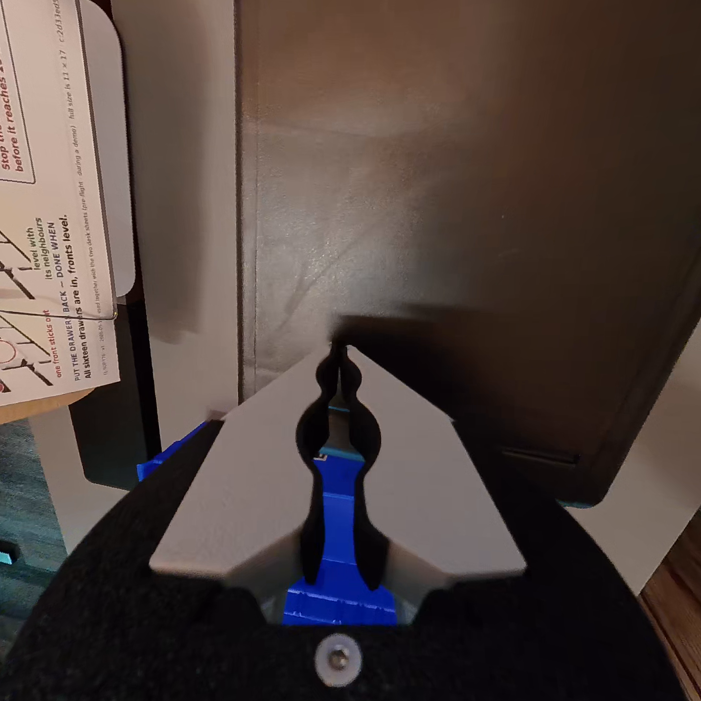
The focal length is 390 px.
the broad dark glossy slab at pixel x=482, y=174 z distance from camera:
12.6 centimeters
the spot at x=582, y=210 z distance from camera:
12.5 centimeters
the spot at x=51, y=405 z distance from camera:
29.0 centimeters
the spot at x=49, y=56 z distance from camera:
22.7 centimeters
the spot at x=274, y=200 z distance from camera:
13.9 centimeters
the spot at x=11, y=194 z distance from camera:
23.7 centimeters
